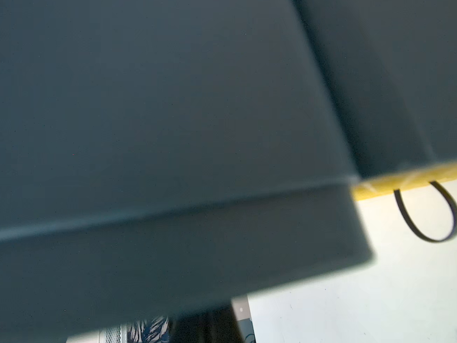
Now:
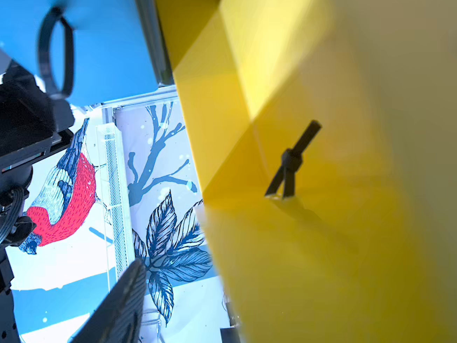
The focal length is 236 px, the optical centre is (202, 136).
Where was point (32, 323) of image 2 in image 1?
out of view
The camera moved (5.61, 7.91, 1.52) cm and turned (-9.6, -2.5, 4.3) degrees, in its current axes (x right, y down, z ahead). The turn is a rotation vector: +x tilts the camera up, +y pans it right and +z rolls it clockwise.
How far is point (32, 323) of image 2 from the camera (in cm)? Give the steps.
Match in image 1: out of view, so can't triangulate
Depth ≈ 64.2 cm
